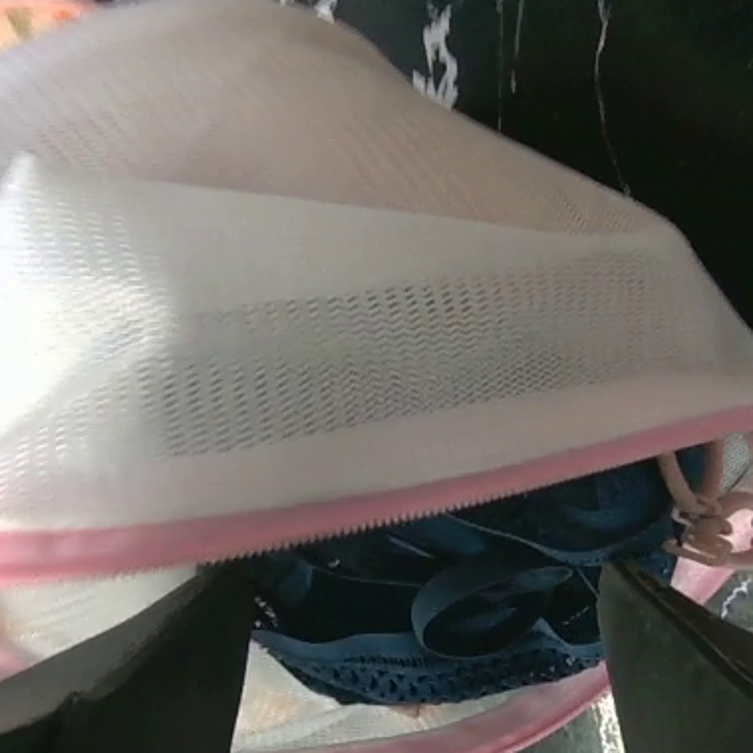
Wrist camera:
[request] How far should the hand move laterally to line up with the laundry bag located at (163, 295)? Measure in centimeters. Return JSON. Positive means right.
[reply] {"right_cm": -3.3}
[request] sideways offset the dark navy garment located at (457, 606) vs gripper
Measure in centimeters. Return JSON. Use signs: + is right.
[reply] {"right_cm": 0.8}
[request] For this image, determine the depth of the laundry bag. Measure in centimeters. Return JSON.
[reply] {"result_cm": 10.2}
